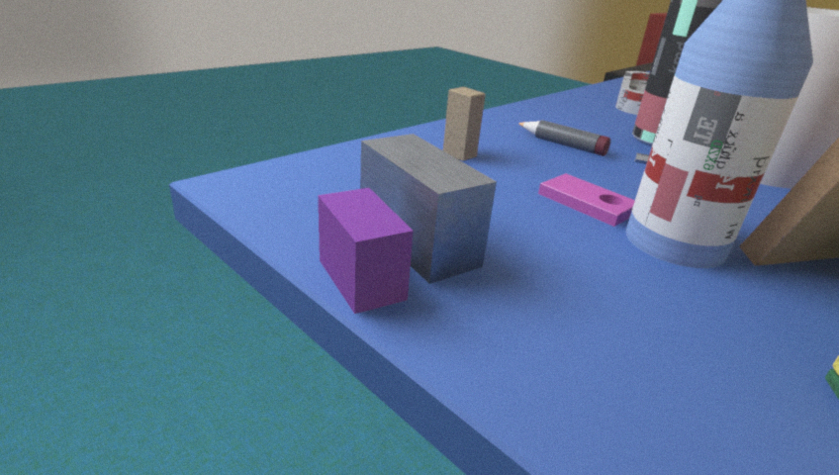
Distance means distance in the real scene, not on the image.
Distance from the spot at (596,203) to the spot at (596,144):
12.2 cm
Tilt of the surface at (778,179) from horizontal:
83 degrees
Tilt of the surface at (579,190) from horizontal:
0 degrees
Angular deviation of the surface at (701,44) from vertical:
27 degrees
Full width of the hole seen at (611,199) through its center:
1.6 cm
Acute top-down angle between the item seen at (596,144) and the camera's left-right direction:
37 degrees
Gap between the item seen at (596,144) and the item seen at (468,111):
8.2 cm
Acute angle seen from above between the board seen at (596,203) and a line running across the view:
47 degrees
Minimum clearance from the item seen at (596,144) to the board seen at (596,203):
7.8 cm
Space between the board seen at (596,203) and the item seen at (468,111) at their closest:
7.3 cm
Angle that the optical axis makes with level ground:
30 degrees
